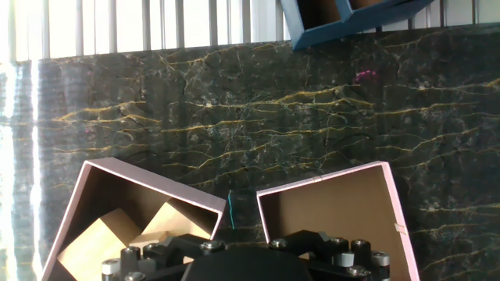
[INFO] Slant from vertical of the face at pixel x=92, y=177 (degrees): 3°
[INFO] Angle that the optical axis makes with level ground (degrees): 89°
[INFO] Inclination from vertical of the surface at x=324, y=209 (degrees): 89°
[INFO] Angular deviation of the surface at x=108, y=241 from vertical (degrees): 88°
